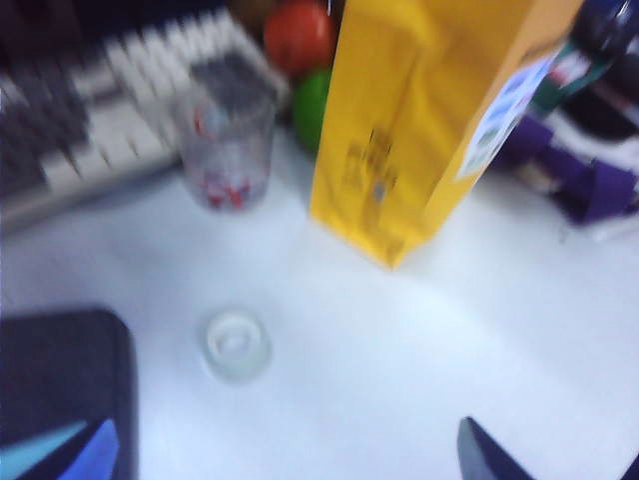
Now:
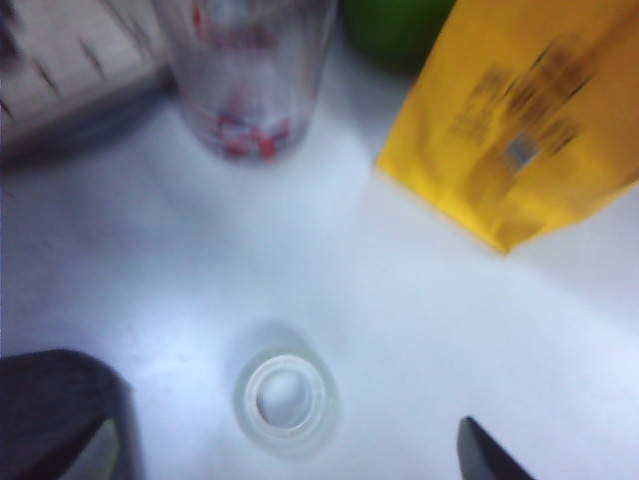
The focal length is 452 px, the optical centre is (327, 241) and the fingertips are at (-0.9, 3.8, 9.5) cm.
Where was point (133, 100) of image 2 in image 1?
[155, 173]
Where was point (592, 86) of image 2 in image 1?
[397, 145]
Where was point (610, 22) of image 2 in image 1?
[392, 111]
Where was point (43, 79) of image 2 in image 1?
[103, 159]
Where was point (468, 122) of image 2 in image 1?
[350, 176]
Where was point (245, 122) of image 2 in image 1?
[221, 181]
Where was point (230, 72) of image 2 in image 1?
[215, 155]
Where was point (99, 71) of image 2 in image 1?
[136, 155]
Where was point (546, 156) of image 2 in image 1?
[390, 190]
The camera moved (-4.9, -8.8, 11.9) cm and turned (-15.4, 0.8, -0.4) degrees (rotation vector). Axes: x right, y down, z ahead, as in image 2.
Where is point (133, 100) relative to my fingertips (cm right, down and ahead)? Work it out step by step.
Match in image 1: (155, 173)
Lens distortion: small
Corrected for the turn = (155, 173) rotated by (15.4, -0.8, 0.4) degrees = (134, 38)
Shift in y = 38 − 100 = -62 px
Pixels from centre = 38 − 241 = -203 px
Depth = (focal length × move down − pixels from centre × move ahead) / shift = (452 × (-8.8) − (-203) × 11.9) / (-62) = (-3977.6 − (-2415.7)) / (-62) = -1561.9 / (-62) = 25.2 cm
Right of the camera = (x − centre x) × depth / focal length = (133 − 327) × 25.2 / 452 = -10.8 cm
Down from the camera = (y − centre y) × depth / focal length = (100 − 241) × 25.2 / 452 = -7.9 cm
Offset = (right, down, depth) − fingertips = (-10.8, -7.9, 25.2) − (-0.9, 3.8, 9.5) = (-9.9, -11.7, 15.7) cm
If I closed now, would that point be between the fingertips? no
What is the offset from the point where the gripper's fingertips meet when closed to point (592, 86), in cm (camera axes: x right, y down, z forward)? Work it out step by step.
Match in image 1: (397, 145)
Lens distortion: small
Corrected for the turn = (397, 145) rotated by (15.4, -0.8, 0.4) degrees = (398, 8)
Shift in x = 398 − 592 = -194 px
Pixels from centre = 398 − 327 = 71 px
Depth = (focal length × move right − pixels from centre × move ahead) / shift = (452 × (-4.9) − 71 × 11.9) / (-194) = (-2214.8 − 844.9) / (-194) = -3059.7 / (-194) = 15.8 cm
Right of the camera = (x − centre x) × depth / focal length = (592 − 327) × 15.8 / 452 = 9.3 cm
Down from the camera = (y − centre y) × depth / focal length = (86 − 241) × 15.8 / 452 = -5.4 cm
Offset = (right, down, depth) − fingertips = (9.3, -5.4, 15.8) − (-0.9, 3.8, 9.5) = (10.2, -9.2, 6.3) cm
If I closed now, would that point be between the fingertips? no
